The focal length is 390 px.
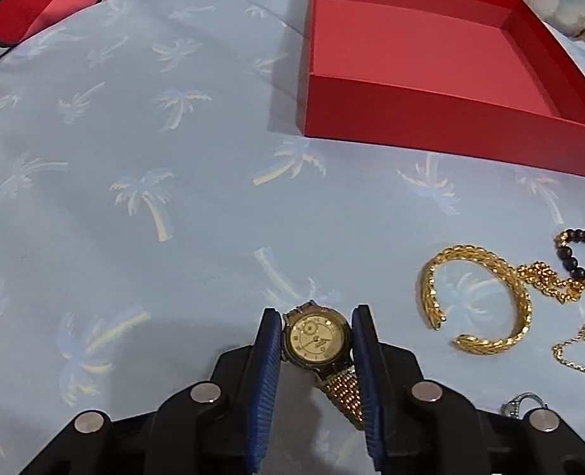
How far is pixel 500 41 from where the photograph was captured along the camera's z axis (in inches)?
13.92

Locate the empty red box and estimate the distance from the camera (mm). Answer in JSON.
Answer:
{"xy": [446, 122], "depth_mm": 225}

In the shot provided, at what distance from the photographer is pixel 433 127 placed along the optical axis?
0.23 metres

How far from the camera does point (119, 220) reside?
19.1cm

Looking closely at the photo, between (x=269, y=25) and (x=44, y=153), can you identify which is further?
(x=269, y=25)

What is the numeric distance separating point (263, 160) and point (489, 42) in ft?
1.01

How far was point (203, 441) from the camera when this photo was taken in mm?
65

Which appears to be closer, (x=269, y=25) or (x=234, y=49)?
(x=234, y=49)

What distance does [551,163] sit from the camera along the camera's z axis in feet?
0.80

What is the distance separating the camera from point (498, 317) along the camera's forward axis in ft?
0.55

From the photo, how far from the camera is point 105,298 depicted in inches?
6.36

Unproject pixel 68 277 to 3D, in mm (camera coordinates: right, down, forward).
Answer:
(-108, 20, 166)

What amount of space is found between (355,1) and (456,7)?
118mm

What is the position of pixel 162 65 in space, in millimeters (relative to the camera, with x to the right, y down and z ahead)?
(-112, -144, 296)

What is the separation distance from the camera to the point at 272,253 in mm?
186

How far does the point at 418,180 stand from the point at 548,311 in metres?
0.11

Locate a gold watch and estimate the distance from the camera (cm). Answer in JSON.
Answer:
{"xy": [317, 338], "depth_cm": 11.8}

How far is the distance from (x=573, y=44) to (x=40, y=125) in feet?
2.03

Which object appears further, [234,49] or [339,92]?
[234,49]
